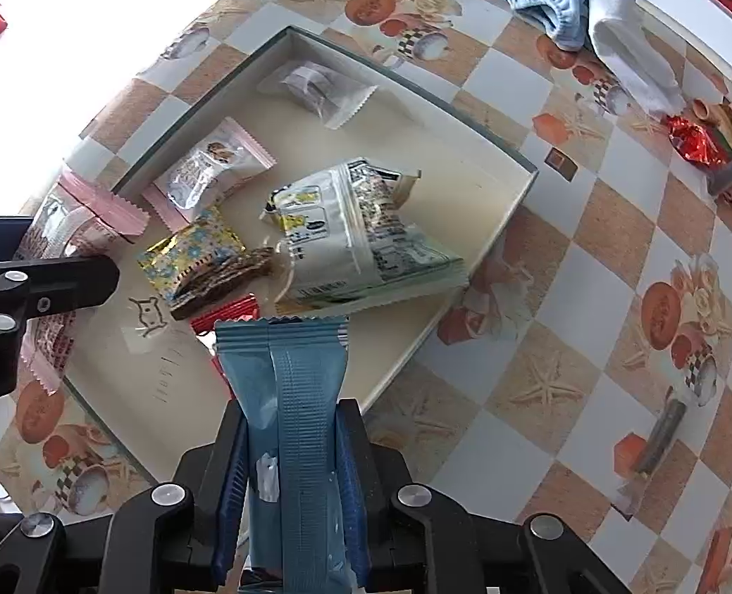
When the spot at pixel (x=46, y=115) and the spot at pixel (x=44, y=538) are compared by camera distance, the farther is the spot at pixel (x=46, y=115).
The camera depth at the spot at pixel (x=19, y=341) is 7.5 cm.
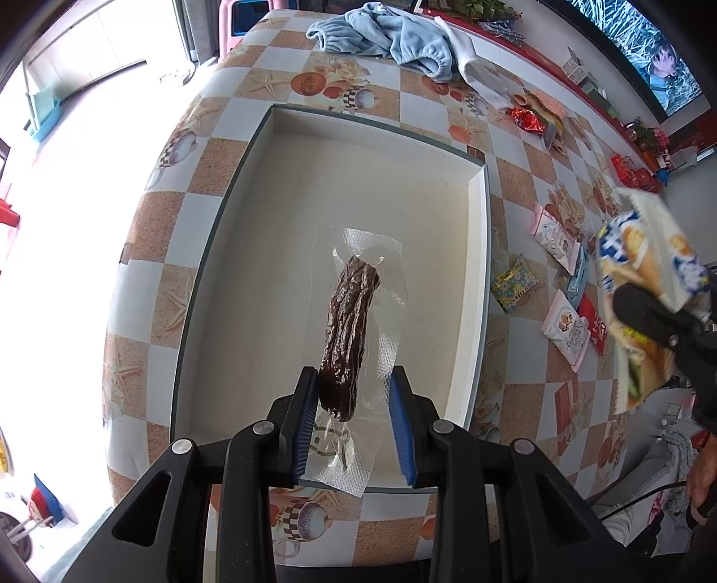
When the spot at pixel (x=311, y=74) and the spot at pixel (x=233, y=325) are compared by camera distance, the farther is the spot at pixel (x=311, y=74).
The camera depth at the spot at pixel (x=159, y=122) is 20.8 cm.
